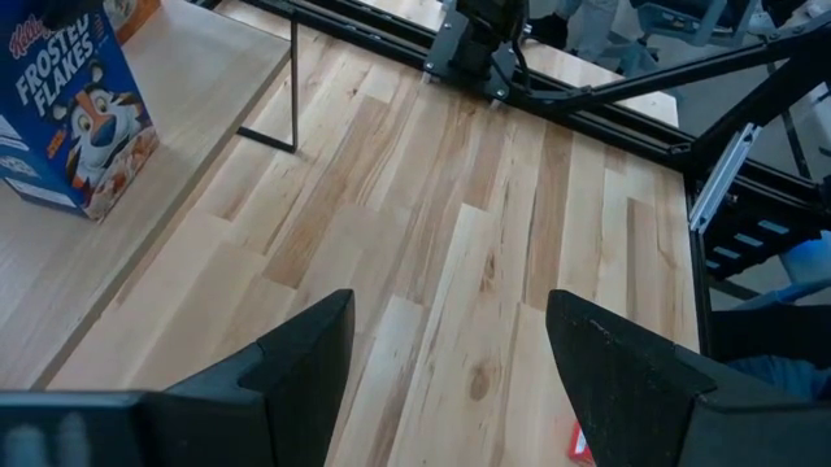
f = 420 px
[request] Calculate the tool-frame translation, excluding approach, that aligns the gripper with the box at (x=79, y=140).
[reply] 189mm left; 28mm up.
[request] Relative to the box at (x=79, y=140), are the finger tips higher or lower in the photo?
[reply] Lower.
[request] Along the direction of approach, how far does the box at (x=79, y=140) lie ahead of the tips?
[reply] Approx. 127mm.
